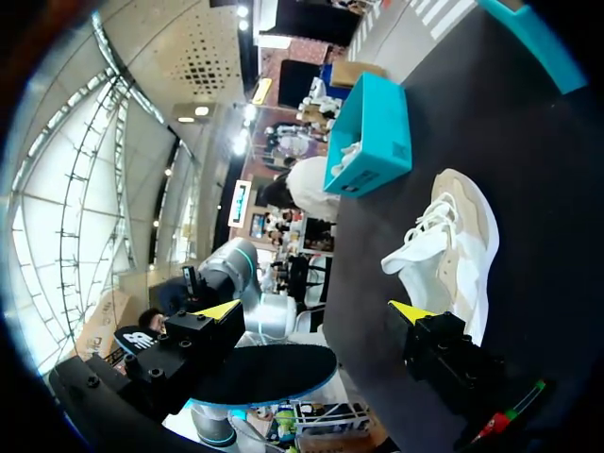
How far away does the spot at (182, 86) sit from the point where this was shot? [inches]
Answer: About 159.0 in from the camera.
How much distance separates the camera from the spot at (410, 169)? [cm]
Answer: 43.1 cm or so.
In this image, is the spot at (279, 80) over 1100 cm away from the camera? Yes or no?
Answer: no
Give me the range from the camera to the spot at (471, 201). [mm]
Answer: Looks like 209 mm.
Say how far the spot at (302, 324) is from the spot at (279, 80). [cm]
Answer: Close to 639.8 cm.
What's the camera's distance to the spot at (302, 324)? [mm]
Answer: Close to 1682 mm.
